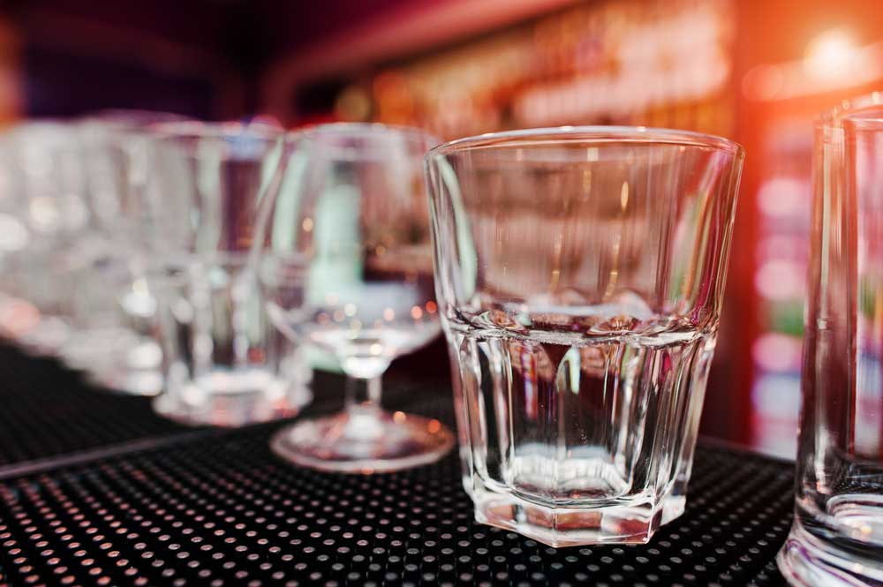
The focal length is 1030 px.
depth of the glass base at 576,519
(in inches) 10.7
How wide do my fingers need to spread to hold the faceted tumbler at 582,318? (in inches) 3.0
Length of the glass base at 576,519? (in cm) 5.4
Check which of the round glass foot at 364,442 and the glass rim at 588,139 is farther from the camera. round glass foot
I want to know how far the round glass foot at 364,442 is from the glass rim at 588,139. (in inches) 6.1
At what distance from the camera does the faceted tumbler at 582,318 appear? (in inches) 11.3
